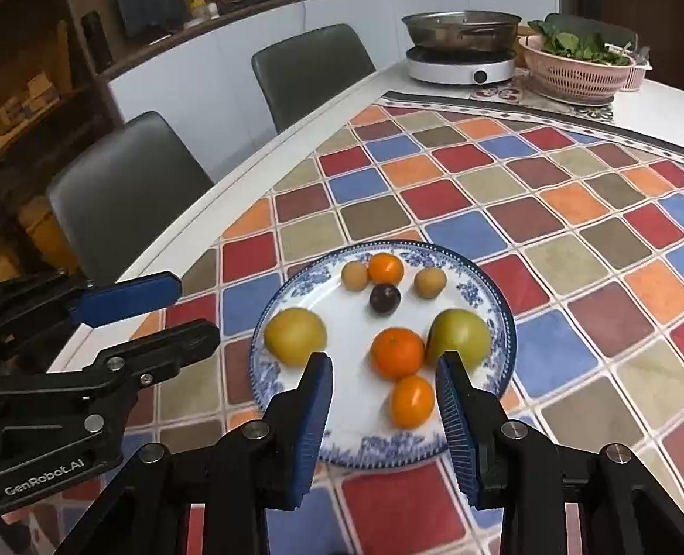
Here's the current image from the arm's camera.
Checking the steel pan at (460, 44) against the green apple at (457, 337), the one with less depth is the green apple.
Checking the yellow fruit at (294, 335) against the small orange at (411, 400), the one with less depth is the small orange.
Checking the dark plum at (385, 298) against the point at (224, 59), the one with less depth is the dark plum at (385, 298).
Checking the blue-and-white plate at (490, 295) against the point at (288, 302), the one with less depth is the blue-and-white plate at (490, 295).
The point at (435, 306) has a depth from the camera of 0.304 m.
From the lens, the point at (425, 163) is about 0.470 m away.
